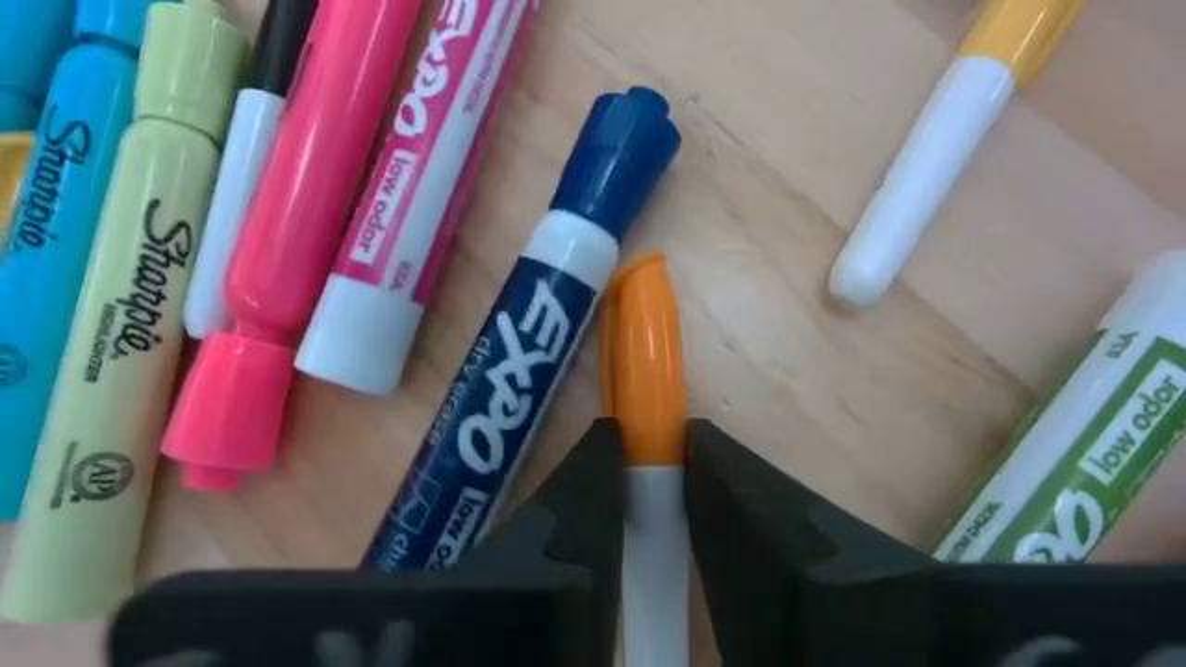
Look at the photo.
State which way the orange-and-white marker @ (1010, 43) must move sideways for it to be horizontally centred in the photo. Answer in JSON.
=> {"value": "left"}
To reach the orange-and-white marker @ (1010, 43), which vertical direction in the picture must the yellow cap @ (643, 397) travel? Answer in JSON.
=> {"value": "up"}
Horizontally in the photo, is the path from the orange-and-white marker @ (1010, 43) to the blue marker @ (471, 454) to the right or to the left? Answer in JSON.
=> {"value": "left"}
